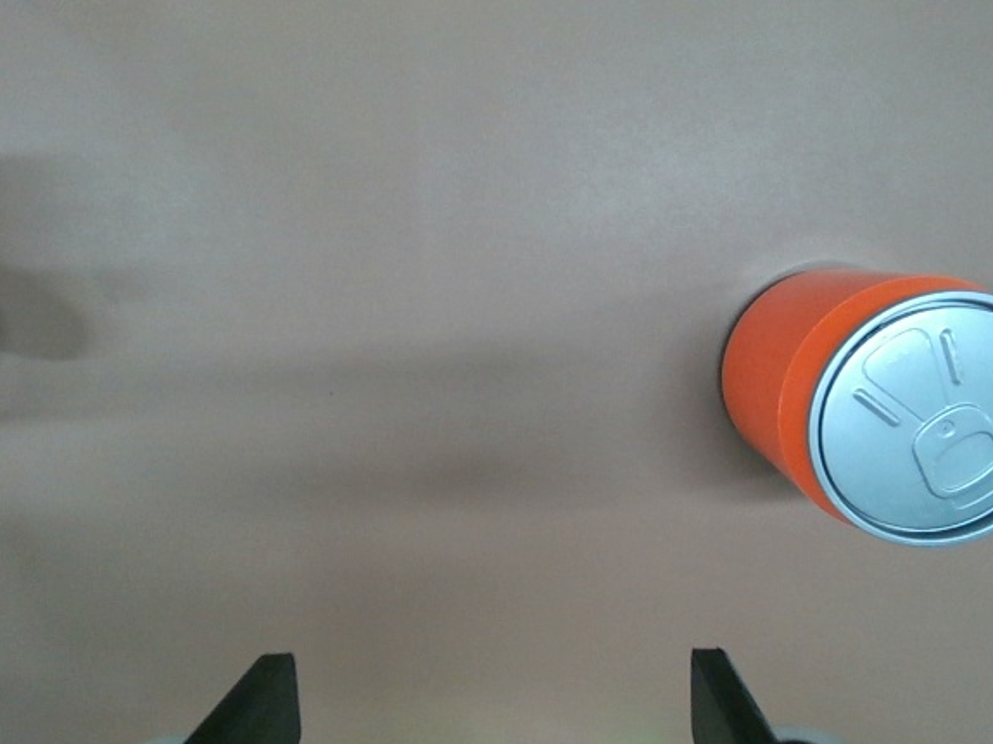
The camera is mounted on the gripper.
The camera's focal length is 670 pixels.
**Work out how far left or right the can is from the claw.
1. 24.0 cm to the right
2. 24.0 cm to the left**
1

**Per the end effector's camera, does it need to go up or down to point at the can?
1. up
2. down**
1

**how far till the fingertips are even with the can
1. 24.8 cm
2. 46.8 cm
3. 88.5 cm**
1

